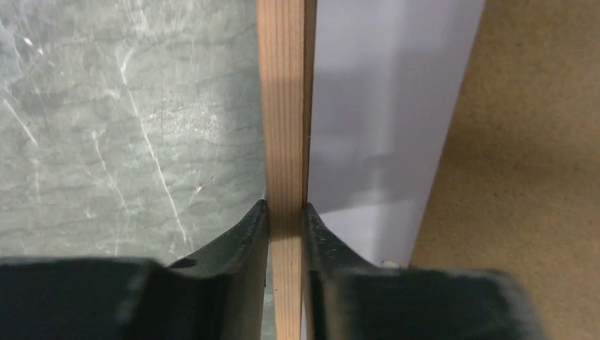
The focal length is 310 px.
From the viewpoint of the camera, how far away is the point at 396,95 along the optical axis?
129 mm

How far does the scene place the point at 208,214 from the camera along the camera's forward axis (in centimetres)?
15.7

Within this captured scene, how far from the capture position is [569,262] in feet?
0.548

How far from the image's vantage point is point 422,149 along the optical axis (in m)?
0.142

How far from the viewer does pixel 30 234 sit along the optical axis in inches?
6.06

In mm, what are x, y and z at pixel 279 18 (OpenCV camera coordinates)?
(-6, -48, 95)

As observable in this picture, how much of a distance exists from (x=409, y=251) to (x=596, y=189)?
0.300ft

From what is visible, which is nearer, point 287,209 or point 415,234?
point 287,209

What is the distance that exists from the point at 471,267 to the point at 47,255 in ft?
0.774

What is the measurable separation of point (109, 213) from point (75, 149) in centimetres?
3.6

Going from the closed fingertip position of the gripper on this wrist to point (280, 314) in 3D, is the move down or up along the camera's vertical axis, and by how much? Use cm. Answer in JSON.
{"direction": "down", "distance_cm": 6.3}

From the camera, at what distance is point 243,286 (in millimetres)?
72

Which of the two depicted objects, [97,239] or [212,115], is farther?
[97,239]

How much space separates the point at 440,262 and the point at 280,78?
0.466 ft

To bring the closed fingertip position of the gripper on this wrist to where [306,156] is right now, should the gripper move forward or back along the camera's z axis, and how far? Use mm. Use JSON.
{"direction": "back", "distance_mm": 22}

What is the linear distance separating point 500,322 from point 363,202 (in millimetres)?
127

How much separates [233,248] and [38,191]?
117mm

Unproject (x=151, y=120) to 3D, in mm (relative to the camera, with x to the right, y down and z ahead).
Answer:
(-63, -22, 129)

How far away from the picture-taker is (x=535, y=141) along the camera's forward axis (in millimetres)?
135

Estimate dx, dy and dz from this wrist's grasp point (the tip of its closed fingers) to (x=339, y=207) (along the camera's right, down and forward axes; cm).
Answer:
(2.7, 0.1, 0.9)

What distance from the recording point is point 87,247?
16.2 cm

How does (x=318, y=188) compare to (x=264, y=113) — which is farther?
(x=318, y=188)

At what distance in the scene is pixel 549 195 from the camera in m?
0.147

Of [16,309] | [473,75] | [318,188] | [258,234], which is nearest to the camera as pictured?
[16,309]

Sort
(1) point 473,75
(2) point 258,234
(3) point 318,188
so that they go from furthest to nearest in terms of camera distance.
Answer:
1. (3) point 318,188
2. (1) point 473,75
3. (2) point 258,234

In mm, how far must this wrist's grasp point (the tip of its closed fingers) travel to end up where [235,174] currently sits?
29

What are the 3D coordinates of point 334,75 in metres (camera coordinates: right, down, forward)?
(0.014, -0.038, 0.121)
